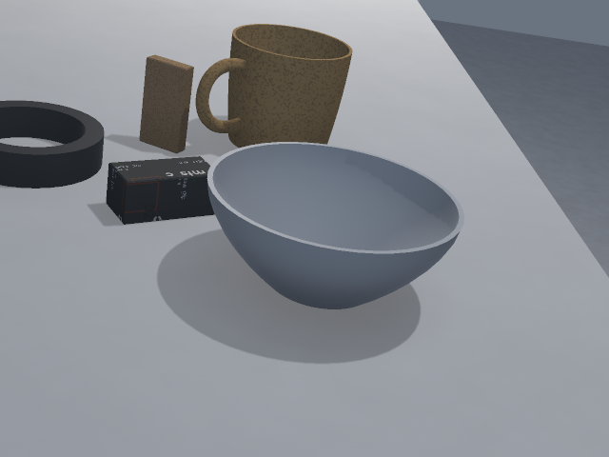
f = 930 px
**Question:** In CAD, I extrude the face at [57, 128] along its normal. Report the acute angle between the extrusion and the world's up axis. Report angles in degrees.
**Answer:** Roughly 90 degrees.

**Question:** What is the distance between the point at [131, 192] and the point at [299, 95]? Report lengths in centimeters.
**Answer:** Roughly 17.5 cm.

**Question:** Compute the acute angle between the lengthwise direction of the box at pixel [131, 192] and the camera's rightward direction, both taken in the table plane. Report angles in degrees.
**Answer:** Roughly 31 degrees.

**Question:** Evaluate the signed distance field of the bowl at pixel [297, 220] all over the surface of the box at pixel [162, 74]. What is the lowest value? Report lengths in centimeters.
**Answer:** Roughly 12.2 cm.

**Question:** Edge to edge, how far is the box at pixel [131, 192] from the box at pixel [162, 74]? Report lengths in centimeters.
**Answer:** Roughly 7.2 cm.

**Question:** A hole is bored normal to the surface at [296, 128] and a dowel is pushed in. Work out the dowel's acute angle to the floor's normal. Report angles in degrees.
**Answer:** Roughly 84 degrees.

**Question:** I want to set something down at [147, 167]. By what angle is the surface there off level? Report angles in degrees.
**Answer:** Roughly 0 degrees.

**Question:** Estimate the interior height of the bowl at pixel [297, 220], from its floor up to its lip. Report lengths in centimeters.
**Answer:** Roughly 5.7 cm.

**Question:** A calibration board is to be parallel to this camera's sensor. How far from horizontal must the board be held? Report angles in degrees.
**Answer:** Roughly 64 degrees.

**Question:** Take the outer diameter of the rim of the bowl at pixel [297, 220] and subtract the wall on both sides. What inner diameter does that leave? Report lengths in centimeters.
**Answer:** Roughly 14.3 cm.

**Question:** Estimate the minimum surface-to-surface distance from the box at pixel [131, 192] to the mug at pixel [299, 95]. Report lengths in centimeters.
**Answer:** Roughly 6.8 cm.

